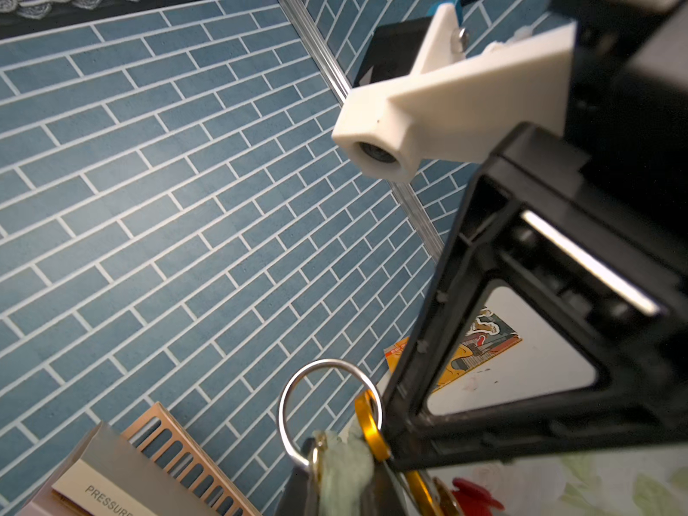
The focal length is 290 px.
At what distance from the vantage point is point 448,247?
74 mm

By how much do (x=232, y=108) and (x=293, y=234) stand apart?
0.910ft

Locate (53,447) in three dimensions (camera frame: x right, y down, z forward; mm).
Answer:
(-404, 246, 379)

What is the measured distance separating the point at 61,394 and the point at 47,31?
0.55 m

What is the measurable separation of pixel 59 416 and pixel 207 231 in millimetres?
332

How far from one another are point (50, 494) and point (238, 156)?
540 millimetres

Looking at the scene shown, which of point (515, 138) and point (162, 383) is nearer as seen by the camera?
point (515, 138)

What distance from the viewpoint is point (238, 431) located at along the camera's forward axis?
50.3 cm

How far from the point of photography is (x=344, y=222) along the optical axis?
0.71m

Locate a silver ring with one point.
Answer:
(282,406)

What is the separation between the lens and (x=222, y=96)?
62.0 centimetres

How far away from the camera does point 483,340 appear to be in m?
0.52

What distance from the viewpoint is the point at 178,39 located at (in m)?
0.60

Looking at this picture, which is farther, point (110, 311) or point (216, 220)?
point (216, 220)

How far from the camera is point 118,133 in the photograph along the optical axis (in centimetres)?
51.1

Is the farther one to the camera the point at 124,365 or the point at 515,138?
the point at 124,365

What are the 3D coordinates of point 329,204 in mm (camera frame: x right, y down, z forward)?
(-36, -117, 699)

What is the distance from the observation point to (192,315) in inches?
19.82
